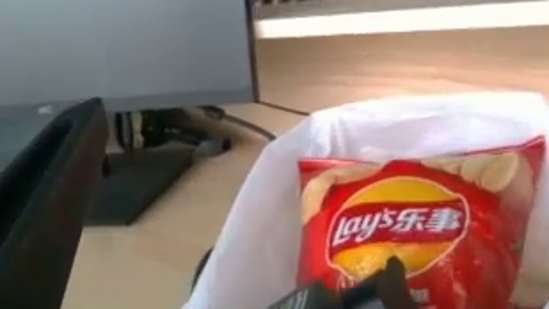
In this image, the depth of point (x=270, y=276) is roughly 13.4 inches.
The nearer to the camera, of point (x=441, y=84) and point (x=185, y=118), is point (x=441, y=84).
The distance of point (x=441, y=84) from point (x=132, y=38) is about 13.1 inches.
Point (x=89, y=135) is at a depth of 4.5 inches.
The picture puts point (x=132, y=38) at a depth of 24.6 inches.
